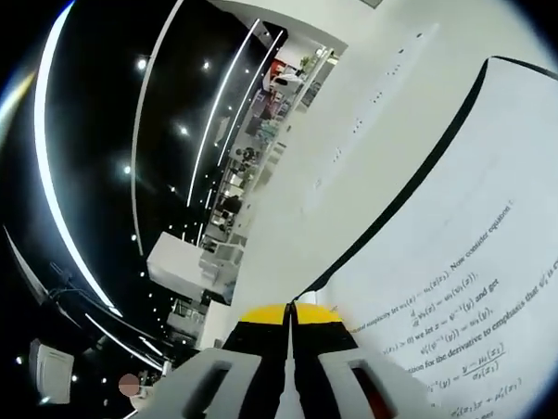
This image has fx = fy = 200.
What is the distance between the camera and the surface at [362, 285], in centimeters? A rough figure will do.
8 centimeters.
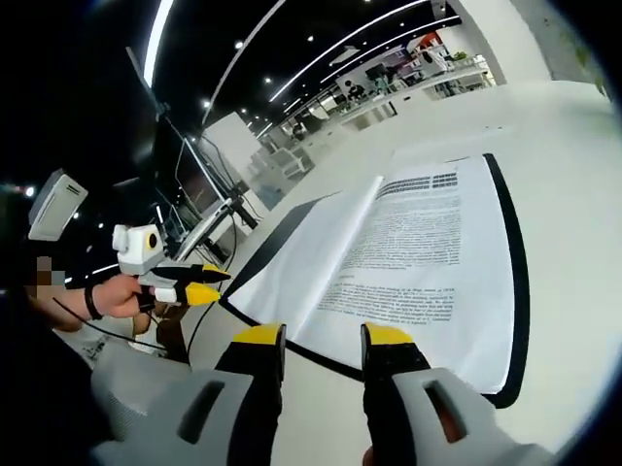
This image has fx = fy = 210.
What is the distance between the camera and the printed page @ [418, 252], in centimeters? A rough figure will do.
18 centimeters.
